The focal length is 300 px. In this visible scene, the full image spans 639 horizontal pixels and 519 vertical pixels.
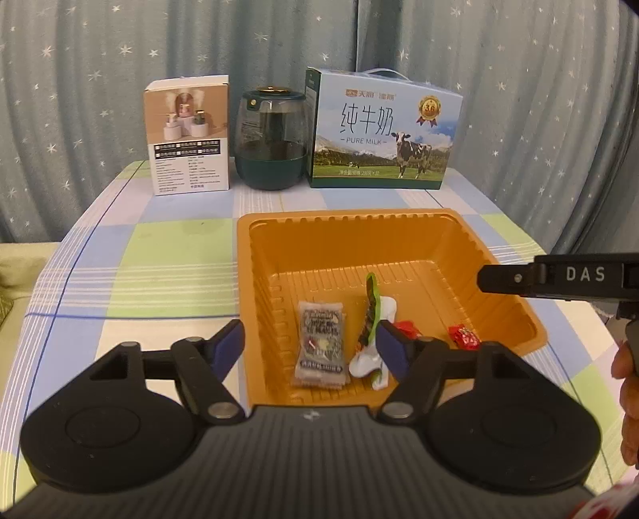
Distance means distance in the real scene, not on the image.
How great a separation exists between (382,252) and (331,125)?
235 millimetres

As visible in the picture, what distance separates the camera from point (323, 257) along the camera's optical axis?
1.122 ft

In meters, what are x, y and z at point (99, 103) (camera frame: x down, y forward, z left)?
(-0.361, 0.516, 0.511)

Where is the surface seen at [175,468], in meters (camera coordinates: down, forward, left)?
(0.039, 0.040, 0.025)

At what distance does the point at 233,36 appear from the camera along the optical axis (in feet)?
1.702

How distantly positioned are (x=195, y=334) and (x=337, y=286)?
0.532 feet

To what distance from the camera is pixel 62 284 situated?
11.08 inches

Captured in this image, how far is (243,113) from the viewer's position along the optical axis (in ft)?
1.383

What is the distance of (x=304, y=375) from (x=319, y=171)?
0.365 m

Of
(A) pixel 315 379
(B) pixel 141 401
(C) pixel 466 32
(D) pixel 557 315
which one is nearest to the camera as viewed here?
(B) pixel 141 401

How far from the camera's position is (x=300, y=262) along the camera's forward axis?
33.8cm

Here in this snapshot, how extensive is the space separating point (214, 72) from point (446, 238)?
1.896ft

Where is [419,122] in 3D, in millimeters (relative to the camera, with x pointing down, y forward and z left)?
(-234, 474, -194)

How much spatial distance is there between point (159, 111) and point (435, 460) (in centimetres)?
49.2

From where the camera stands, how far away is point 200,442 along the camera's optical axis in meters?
0.049

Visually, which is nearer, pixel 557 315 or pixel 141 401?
pixel 141 401

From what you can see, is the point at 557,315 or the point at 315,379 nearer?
the point at 315,379

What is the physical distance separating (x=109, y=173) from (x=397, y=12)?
81.2cm

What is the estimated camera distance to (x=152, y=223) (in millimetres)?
398

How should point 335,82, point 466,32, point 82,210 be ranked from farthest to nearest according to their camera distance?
1. point 82,210
2. point 466,32
3. point 335,82

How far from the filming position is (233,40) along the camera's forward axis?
1.718 feet

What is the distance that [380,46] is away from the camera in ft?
1.870

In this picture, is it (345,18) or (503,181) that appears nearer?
(345,18)
